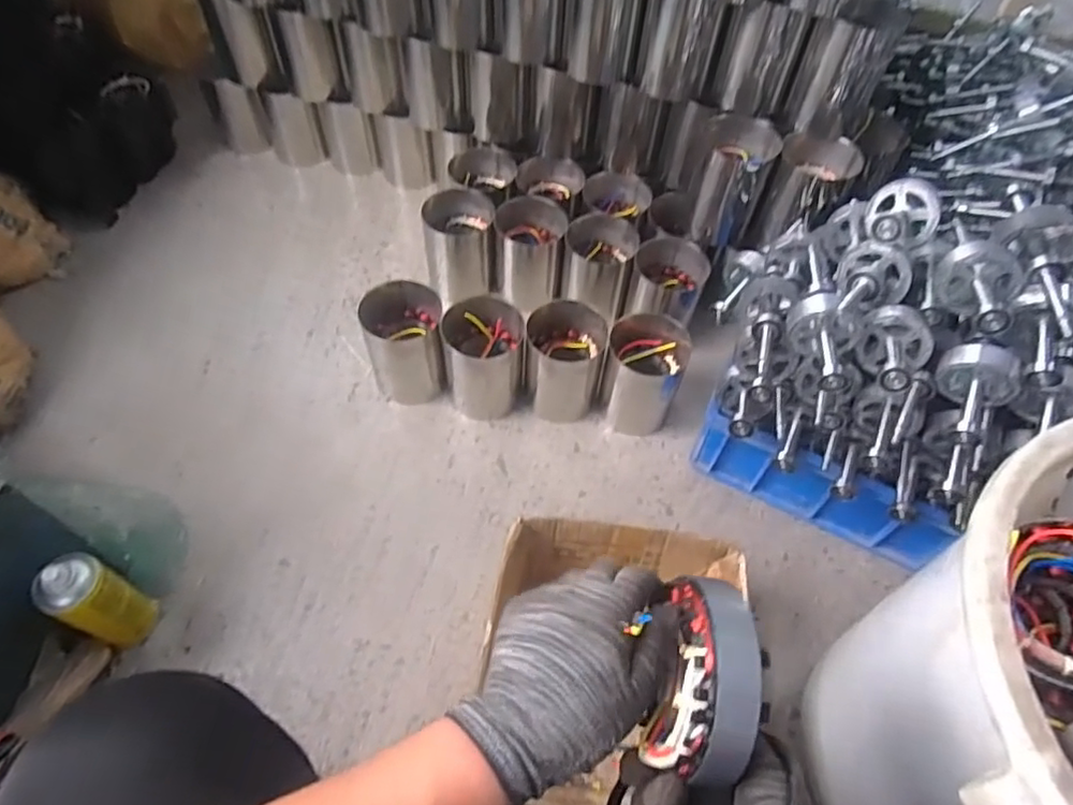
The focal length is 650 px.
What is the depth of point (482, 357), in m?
0.941
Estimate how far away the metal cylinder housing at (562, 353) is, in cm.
102.1
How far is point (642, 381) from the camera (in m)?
0.948
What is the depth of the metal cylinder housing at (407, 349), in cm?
101.4
